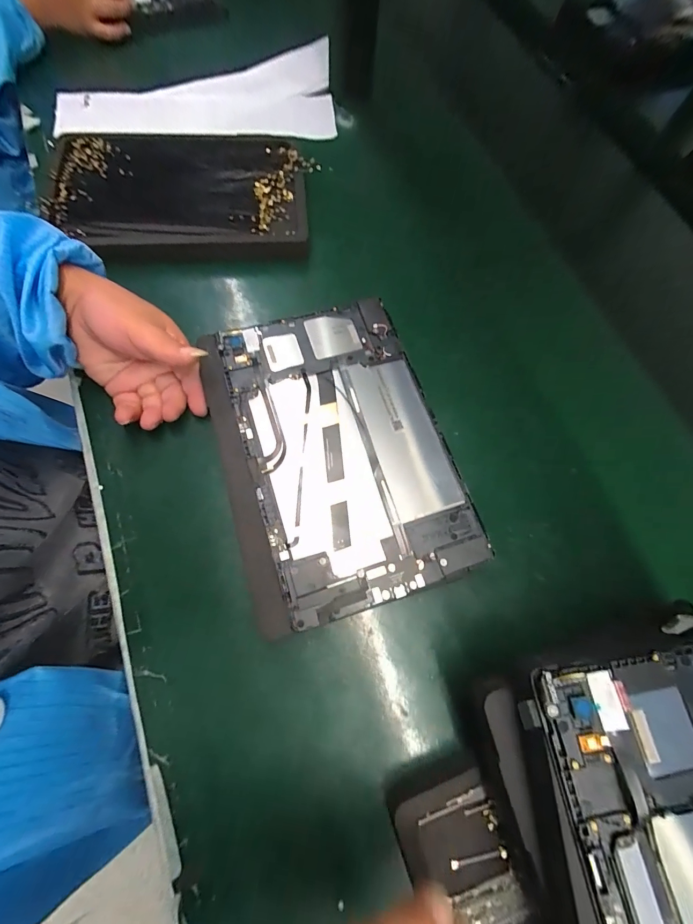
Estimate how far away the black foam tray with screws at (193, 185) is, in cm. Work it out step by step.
Endpoints: (46, 195), (306, 197)
Physical size ≈ 26.3 cm
Apparent size = √((306 − 46)² + (197 − 195)²) = 260 px
Focal length ≈ 360 px
Distance = focal length × physical size ÷ apparent size = 360 × 26.3 ÷ 260 = 36.4 cm
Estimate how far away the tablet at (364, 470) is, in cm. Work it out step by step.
Endpoints: (295, 317), (381, 604)
Physical size ≈ 23.3 cm
Apparent size = √((381 − 295)² + (604 − 317)²) = 300 px
Distance = focal length × physical size ÷ apparent size = 360 × 23.3 ÷ 300 = 28.0 cm
